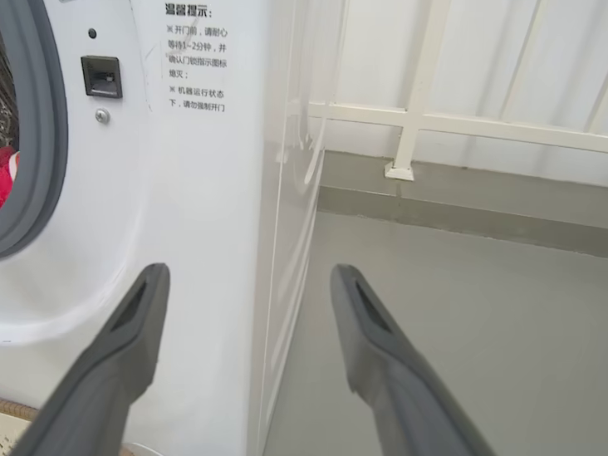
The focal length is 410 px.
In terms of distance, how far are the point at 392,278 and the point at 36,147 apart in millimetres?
693

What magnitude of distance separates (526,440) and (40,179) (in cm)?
62.2

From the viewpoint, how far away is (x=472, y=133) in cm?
99.1

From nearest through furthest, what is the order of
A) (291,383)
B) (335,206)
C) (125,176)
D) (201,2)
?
(201,2) < (125,176) < (291,383) < (335,206)

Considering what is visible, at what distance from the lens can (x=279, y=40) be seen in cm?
17.7

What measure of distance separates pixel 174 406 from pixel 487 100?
3.183ft

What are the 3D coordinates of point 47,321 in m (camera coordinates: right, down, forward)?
(-0.205, 0.077, 0.299)

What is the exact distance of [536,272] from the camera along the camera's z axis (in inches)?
34.64

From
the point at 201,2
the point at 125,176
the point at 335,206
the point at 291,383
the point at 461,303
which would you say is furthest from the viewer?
the point at 335,206

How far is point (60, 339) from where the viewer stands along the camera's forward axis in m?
0.287

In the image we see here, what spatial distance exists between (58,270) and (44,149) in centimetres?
10.1

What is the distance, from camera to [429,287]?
31.76 inches

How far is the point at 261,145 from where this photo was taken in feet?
0.616

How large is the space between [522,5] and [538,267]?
54.4 cm

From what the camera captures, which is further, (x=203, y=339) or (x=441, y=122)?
(x=441, y=122)

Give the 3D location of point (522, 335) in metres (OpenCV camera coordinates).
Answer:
(0.349, 0.175, 0.722)

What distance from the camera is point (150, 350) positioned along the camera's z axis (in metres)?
0.075

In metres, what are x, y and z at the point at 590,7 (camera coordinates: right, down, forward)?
(0.580, -0.451, 0.880)

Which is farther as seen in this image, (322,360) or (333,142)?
(333,142)

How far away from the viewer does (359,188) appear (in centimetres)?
100.7

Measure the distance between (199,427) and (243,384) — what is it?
0.075 m

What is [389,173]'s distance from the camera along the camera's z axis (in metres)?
1.065

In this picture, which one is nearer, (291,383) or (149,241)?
(149,241)
